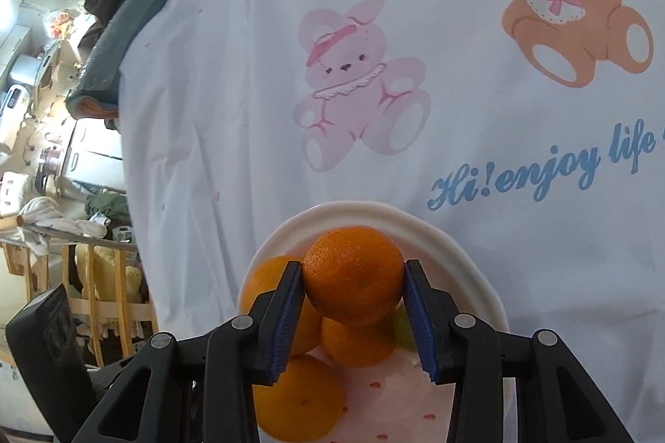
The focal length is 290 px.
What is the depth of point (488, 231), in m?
0.130
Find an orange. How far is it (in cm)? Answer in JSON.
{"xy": [353, 267], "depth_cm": 10.5}
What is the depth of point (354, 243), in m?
0.110
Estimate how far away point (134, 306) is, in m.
1.144
